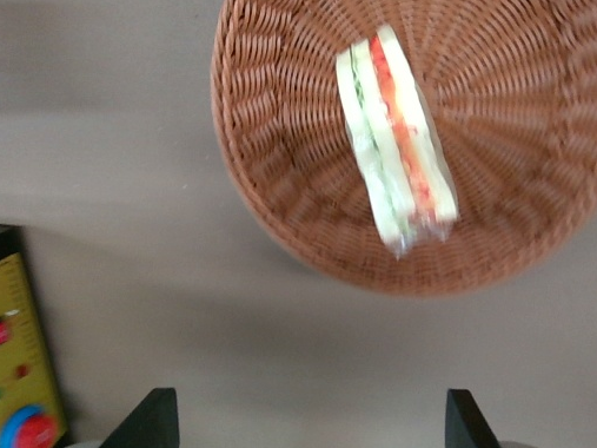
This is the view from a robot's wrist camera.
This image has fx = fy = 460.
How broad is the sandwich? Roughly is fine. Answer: 5 centimetres.
